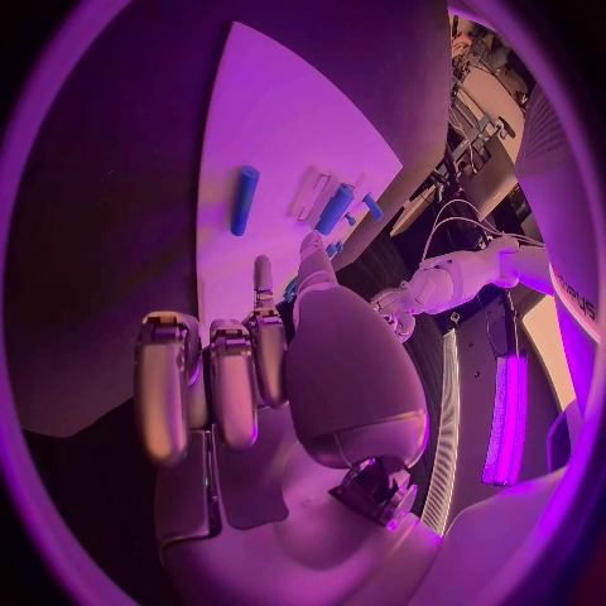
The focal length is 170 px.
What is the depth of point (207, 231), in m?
0.13
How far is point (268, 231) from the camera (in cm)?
19.3
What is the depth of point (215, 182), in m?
0.10
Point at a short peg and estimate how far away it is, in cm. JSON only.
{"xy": [244, 200], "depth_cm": 11.5}
